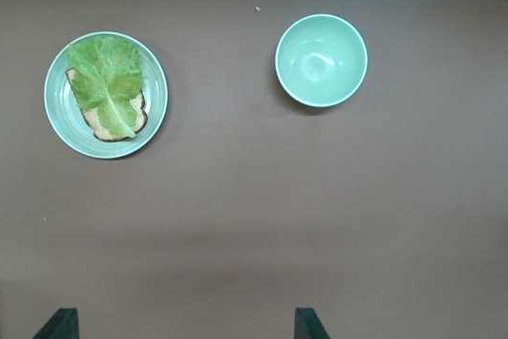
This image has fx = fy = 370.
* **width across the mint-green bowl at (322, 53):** 13.4 cm
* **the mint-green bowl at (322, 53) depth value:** 57.3 cm
